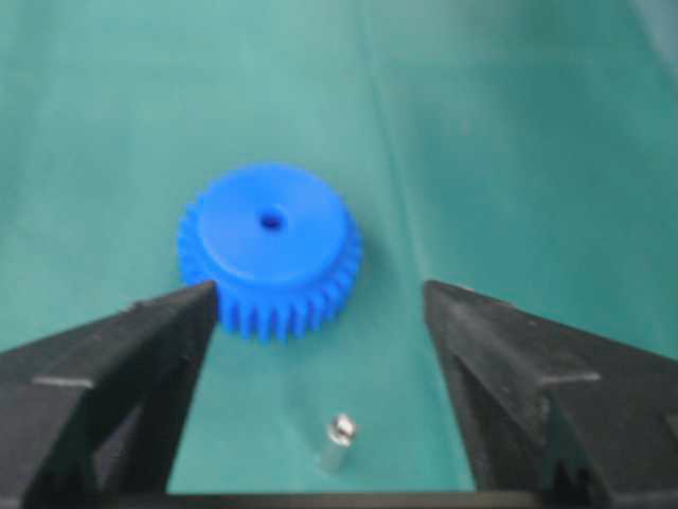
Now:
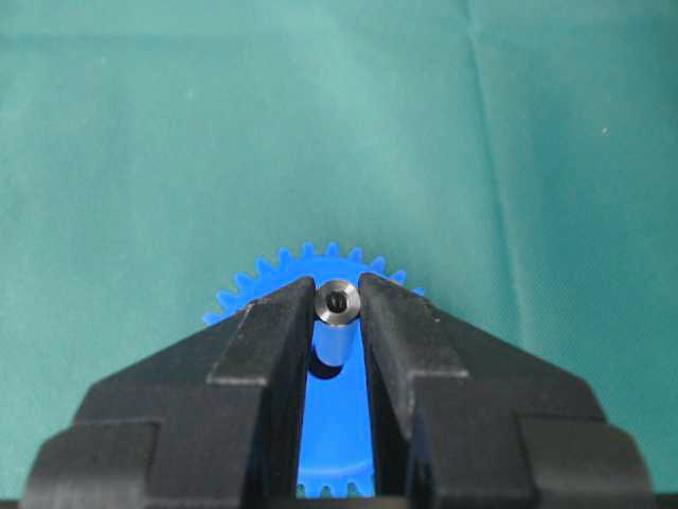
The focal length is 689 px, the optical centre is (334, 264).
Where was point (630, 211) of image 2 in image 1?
[484, 174]
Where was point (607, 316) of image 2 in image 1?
[470, 233]
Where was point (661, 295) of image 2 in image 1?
[506, 223]
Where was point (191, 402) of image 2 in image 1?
on the gripper
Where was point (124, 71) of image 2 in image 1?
[145, 83]
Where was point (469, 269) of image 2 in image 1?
[376, 202]
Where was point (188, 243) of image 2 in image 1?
[184, 180]
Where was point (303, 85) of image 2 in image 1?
[265, 95]
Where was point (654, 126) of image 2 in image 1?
[497, 128]
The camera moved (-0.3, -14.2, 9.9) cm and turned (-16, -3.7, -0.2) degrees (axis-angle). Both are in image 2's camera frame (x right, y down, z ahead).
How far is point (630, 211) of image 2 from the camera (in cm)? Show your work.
In image 1: (484, 174)
Lens distortion: small
With the camera's turn undone = (484, 174) rotated by (16, 3.7, 0.2) degrees = (547, -38)
Shift in y = -38 − 211 = -249 px
Pixels from centre = -38 − 264 = -302 px
Depth = (focal length × move down − pixels from centre × move ahead) ÷ shift = (689 × (-14.2) − (-302) × 9.9) ÷ (-249) = (-9783.8 − (-2989.8)) ÷ (-249) = -6794 ÷ (-249) = 27.3 cm
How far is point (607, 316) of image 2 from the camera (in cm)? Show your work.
In image 1: (470, 233)
Lens distortion: small
With the camera's turn undone = (470, 233) rotated by (16, 3.7, 0.2) degrees = (526, 31)
Shift in y = 31 − 316 = -285 px
Pixels from centre = 31 − 264 = -233 px
Depth = (focal length × move down − pixels from centre × move ahead) ÷ shift = (689 × (-14.2) − (-233) × 9.9) ÷ (-285) = (-9783.8 − (-2306.7)) ÷ (-285) = -7477.1 ÷ (-285) = 26.2 cm
